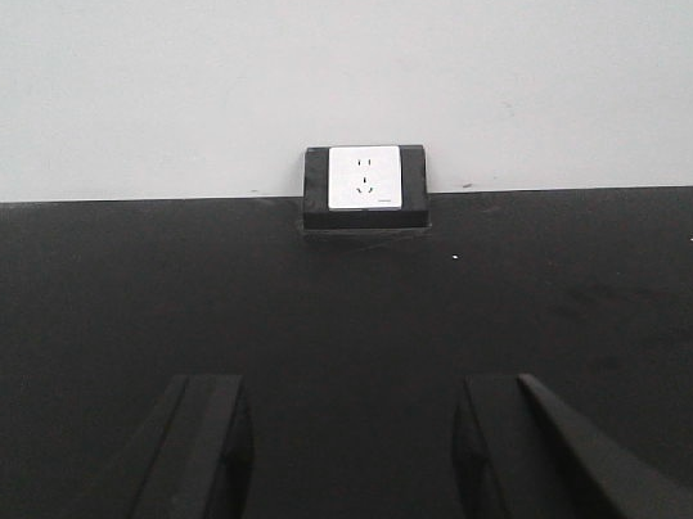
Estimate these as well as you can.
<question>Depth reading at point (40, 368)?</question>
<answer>Approximately 571 millimeters.</answer>
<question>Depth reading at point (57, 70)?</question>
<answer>Approximately 749 millimeters.</answer>
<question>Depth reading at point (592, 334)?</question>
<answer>Approximately 574 millimeters.</answer>
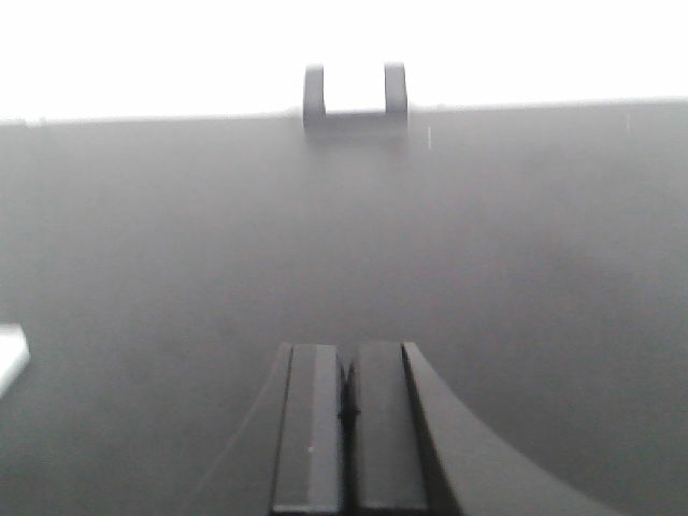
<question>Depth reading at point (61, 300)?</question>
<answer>Approximately 424 millimeters.</answer>
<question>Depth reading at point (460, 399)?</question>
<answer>Approximately 314 millimeters.</answer>
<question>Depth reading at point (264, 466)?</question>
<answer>Approximately 77 millimeters.</answer>
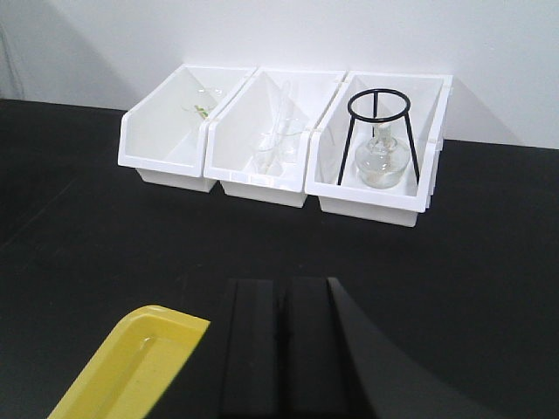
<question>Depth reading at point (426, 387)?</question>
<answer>Approximately 71 millimeters.</answer>
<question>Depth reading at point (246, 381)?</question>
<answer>Approximately 76 millimeters.</answer>
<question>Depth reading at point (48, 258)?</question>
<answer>Approximately 642 millimeters.</answer>
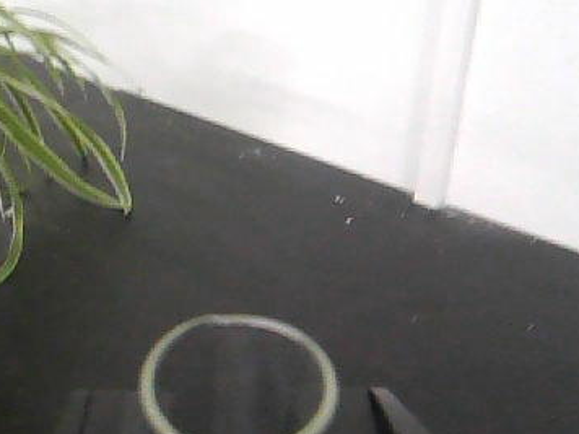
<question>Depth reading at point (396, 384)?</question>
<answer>Approximately 564 millimeters.</answer>
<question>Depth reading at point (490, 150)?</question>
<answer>Approximately 737 millimeters.</answer>
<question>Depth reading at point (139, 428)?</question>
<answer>Approximately 105 millimeters.</answer>
